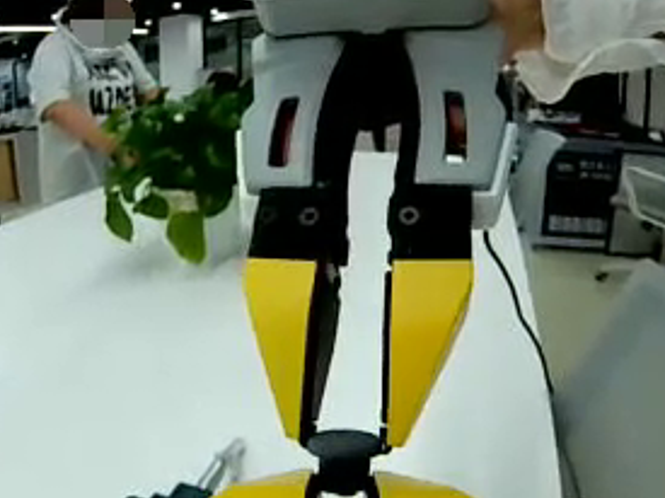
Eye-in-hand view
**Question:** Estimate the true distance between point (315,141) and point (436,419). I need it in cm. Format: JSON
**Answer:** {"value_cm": 37.0}

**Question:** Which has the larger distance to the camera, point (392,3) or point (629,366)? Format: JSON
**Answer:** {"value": "point (629,366)"}

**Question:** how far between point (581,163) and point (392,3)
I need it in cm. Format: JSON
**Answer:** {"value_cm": 288.7}

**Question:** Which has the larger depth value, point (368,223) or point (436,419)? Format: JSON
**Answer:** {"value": "point (368,223)"}

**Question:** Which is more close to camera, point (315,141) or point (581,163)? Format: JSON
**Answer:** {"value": "point (315,141)"}

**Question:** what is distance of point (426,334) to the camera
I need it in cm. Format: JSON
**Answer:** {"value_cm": 12.3}

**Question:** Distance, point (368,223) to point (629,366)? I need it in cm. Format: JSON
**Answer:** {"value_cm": 71.3}

